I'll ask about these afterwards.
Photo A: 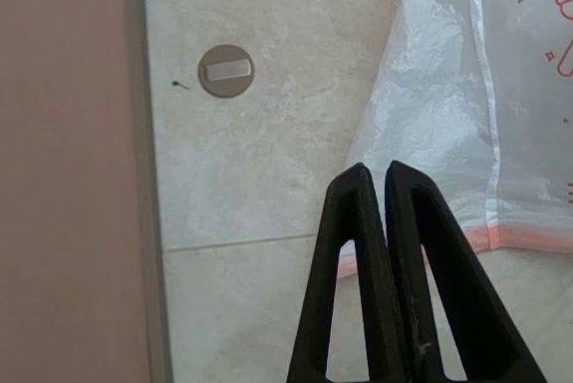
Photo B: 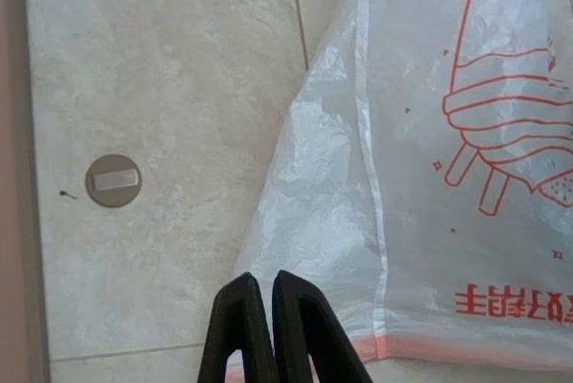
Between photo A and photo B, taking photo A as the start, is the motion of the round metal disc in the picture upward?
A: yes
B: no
B
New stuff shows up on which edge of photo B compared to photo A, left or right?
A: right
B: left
A
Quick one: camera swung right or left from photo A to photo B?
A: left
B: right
B
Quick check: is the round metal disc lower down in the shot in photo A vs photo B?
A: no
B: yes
A
